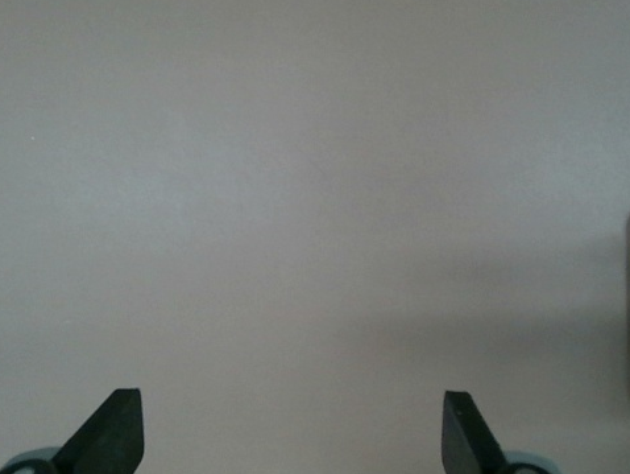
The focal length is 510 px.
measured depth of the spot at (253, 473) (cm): 59.7
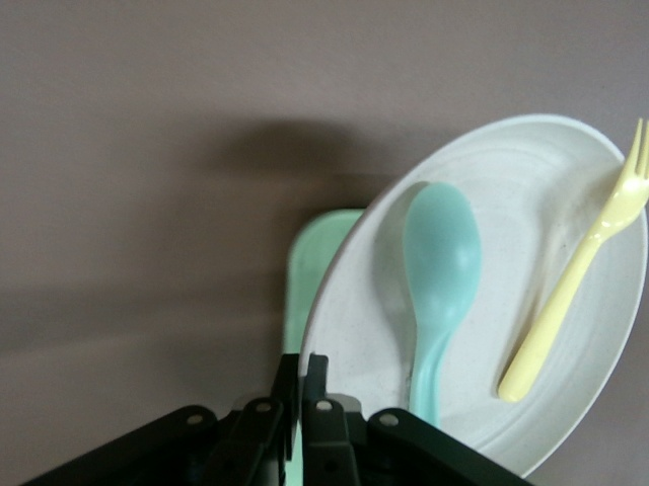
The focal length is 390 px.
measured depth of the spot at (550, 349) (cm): 22.4
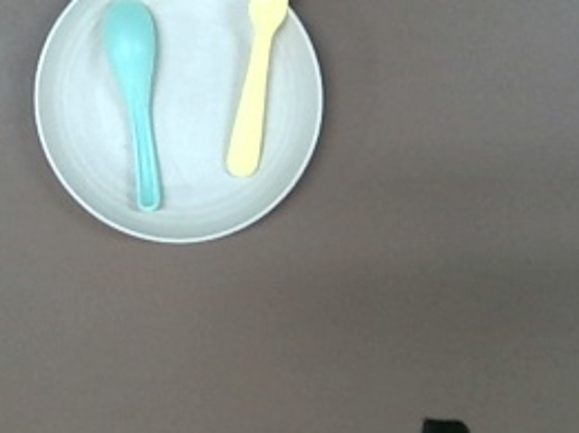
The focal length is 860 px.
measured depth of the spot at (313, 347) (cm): 64.0
